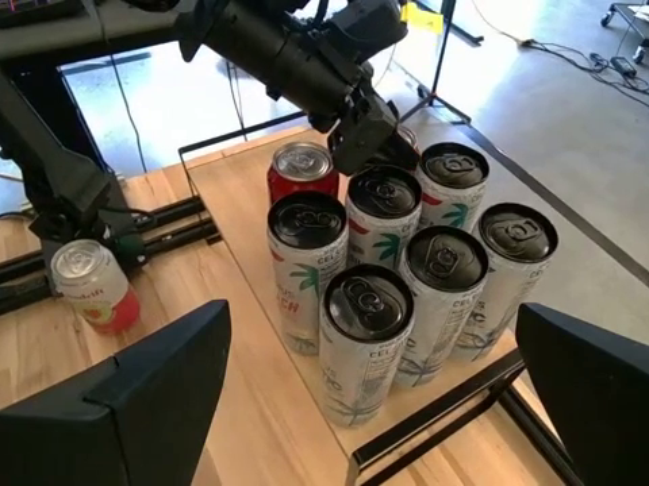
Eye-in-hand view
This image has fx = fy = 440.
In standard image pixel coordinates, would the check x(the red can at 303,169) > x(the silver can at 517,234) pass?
no
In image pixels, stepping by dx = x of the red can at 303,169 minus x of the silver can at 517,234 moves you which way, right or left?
left
